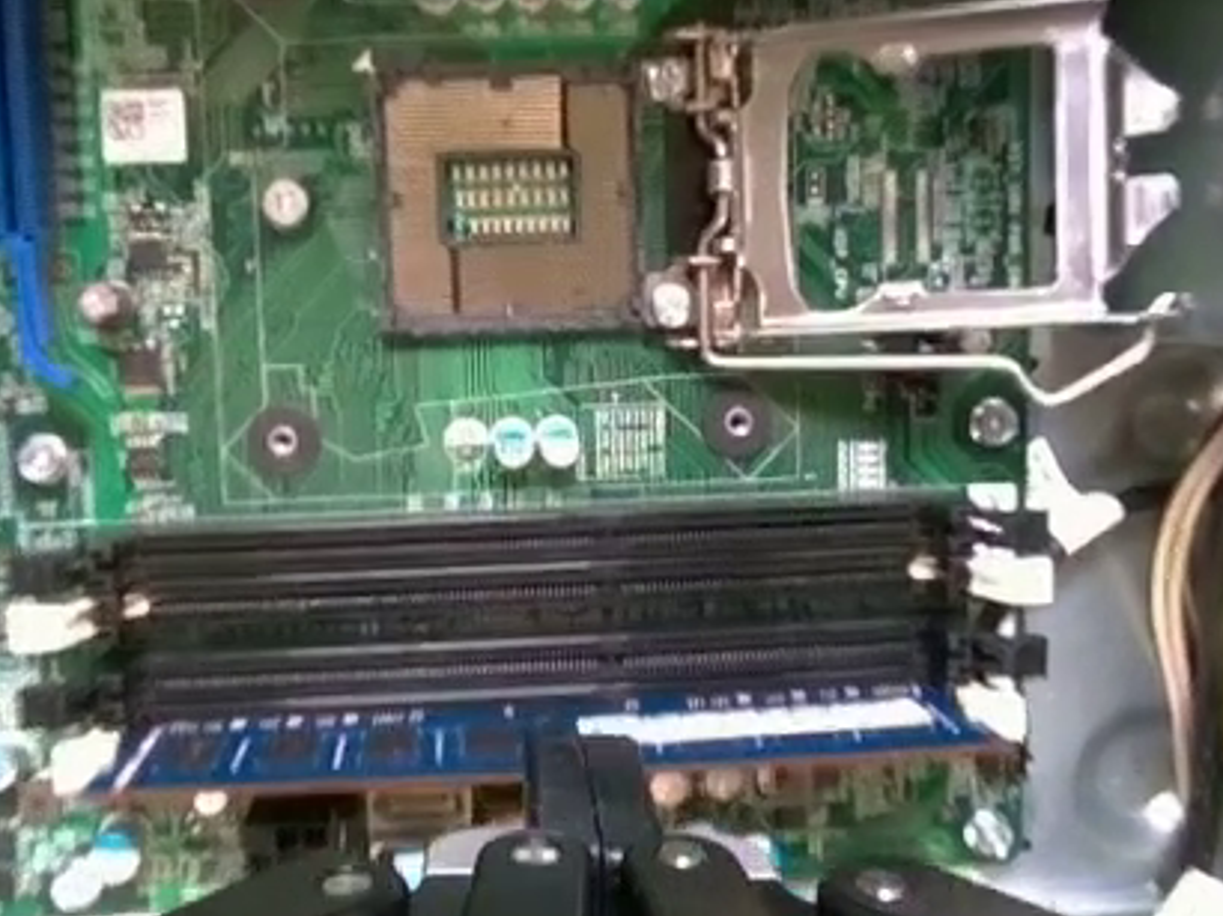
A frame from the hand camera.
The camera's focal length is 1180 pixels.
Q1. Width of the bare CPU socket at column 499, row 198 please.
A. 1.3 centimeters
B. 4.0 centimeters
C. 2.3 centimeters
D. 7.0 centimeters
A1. B

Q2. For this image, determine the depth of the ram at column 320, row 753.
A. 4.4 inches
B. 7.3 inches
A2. B

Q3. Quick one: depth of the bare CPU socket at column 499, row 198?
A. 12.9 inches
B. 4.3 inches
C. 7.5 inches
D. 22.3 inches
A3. C

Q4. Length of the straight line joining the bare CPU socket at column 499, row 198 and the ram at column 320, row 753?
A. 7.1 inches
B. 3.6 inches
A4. B

